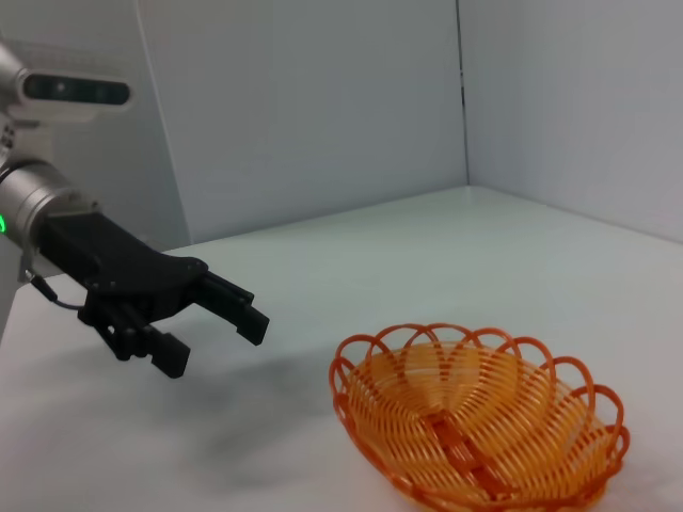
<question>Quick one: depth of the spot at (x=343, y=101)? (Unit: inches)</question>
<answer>32.7 in</answer>
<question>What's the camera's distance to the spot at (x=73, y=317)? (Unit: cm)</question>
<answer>61.5 cm</answer>
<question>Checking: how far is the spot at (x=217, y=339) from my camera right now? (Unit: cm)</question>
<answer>52.2 cm</answer>
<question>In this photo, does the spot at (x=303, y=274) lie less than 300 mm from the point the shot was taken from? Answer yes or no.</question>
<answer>no</answer>
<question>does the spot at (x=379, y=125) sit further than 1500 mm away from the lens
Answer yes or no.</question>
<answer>no</answer>
